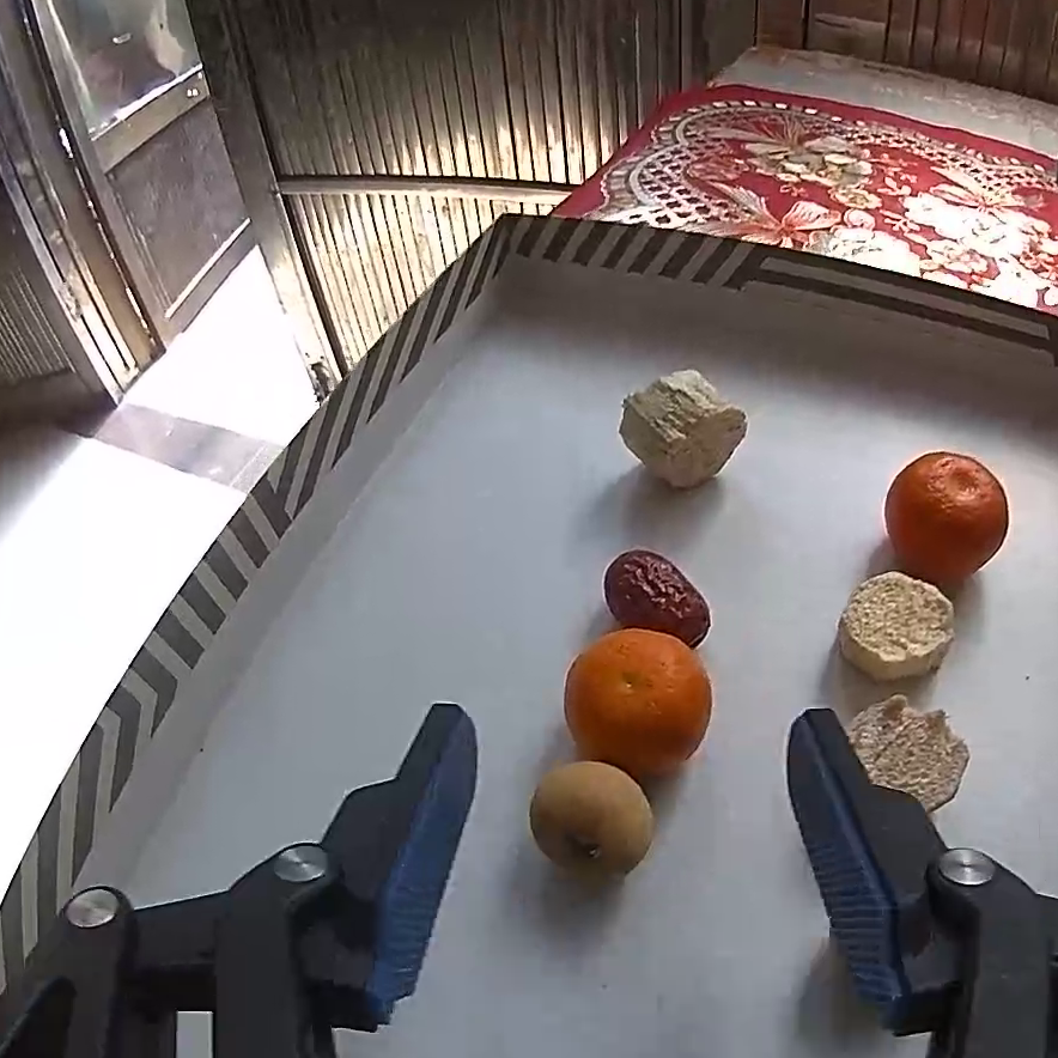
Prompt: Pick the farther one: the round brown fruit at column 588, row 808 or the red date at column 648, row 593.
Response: The red date is the farther one.

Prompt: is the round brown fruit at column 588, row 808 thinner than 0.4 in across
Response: no

